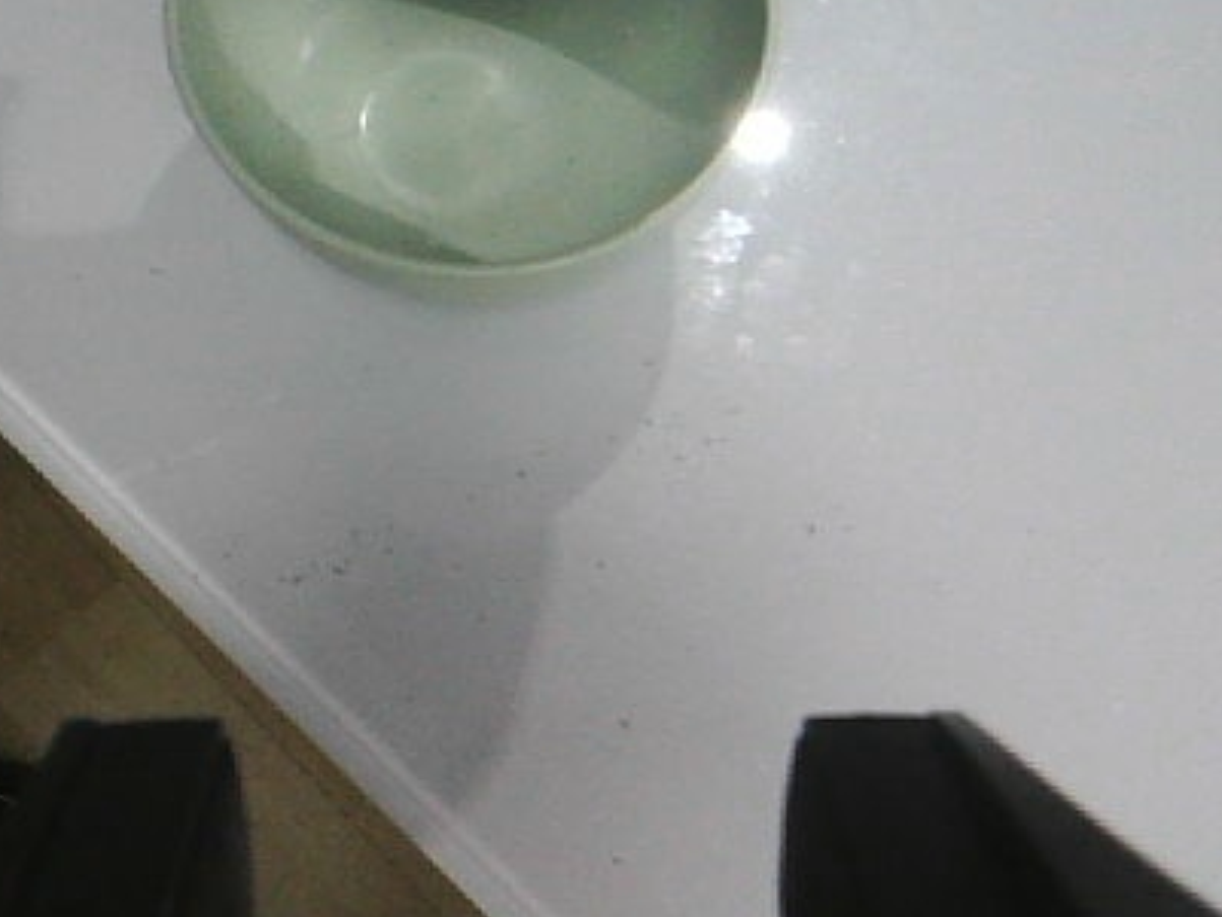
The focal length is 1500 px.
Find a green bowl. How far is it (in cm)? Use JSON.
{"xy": [452, 80], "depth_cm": 37.4}
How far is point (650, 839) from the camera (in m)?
0.33
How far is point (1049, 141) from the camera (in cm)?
39.1
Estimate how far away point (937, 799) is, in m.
0.10
